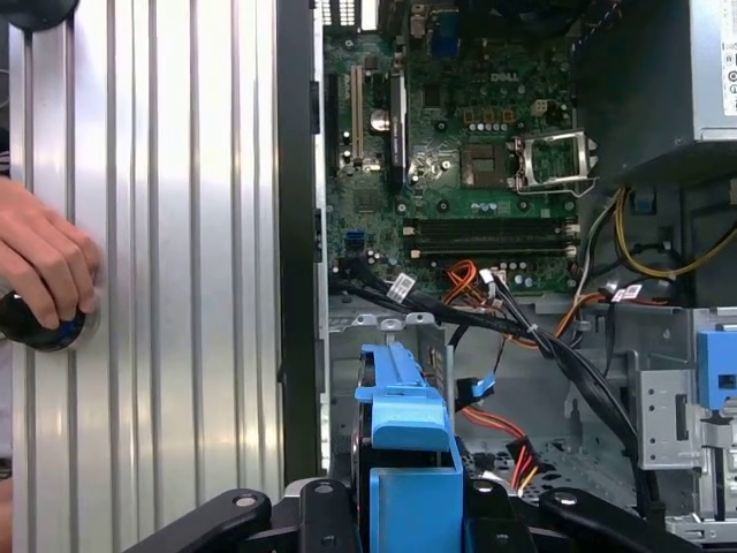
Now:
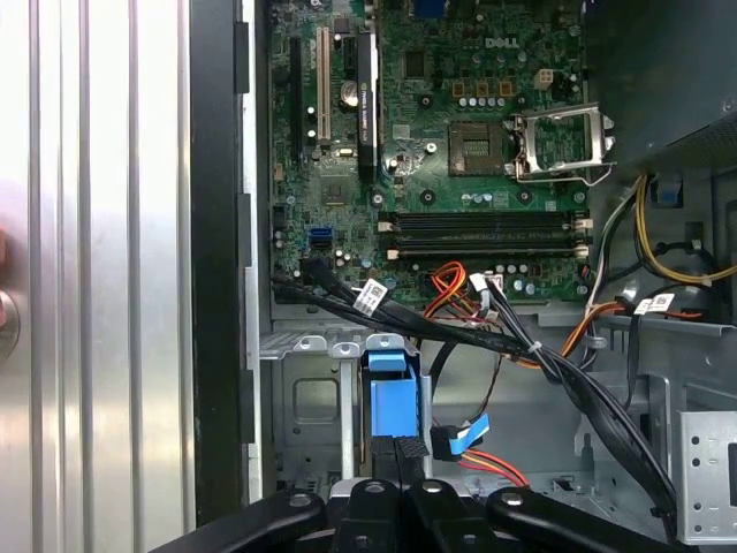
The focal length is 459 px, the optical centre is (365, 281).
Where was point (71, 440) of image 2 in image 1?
[143, 410]
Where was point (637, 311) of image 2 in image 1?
[614, 299]
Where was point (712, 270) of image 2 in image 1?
[679, 266]
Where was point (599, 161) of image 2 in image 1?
[585, 177]
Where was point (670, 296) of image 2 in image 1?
[639, 286]
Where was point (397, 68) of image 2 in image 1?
[417, 98]
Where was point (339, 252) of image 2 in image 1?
[370, 252]
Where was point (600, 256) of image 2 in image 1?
[586, 255]
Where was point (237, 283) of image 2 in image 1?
[313, 276]
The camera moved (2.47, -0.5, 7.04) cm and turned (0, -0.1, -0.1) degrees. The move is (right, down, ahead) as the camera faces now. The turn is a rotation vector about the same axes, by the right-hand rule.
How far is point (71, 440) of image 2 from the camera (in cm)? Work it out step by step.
Same point in image 1: (143, 410)
Lens distortion: small
Corrected for the turn = (143, 410) rotated by (0, 0.1, 0.1) degrees = (144, 410)
Parallax in x = 144 - 71 = 73 px
Pixels from centre = 144 - 365 = -221 px
Depth = (focal length * move right - pixels from centre * move ahead) / parallax = (459 * 2.47 - (-221) * 7.04) / 73 = (1133.73 - (-1555.84)) / 73 = 2689.57 / 73 = 36.8 cm
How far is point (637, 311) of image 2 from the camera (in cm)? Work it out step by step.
Same point in image 1: (614, 299)
Lens distortion: small
Corrected for the turn = (614, 299) rotated by (0, 0.1, 0.1) degrees = (615, 299)
Parallax in x = 615 - 637 = -22 px
Pixels from centre = 615 - 365 = 250 px
Depth = (focal length * move right - pixels from centre * move ahead) / parallax = (459 * 2.47 - 250 * 7.04) / (-22) = (1133.73 - 1760) / (-22) = -626.27 / (-22) = 28.5 cm
